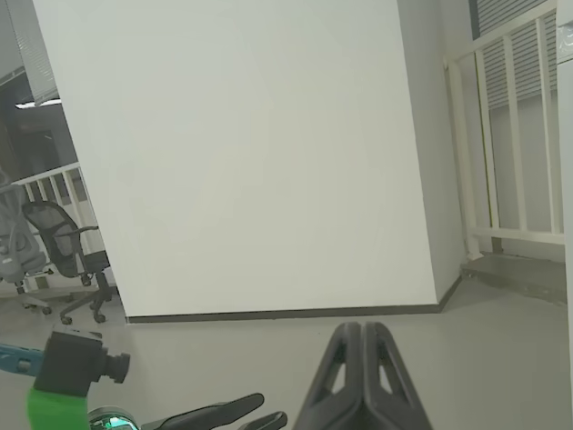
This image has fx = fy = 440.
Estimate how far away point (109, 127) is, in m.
2.012
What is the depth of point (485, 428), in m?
1.037
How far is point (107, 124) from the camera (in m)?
2.009
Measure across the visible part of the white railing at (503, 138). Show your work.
True span: about 77.7 cm
Endpoints: (500, 26), (507, 238)
Span in pixels = sqrt((507 - 500)^2 + (238 - 26)^2) = 212 px
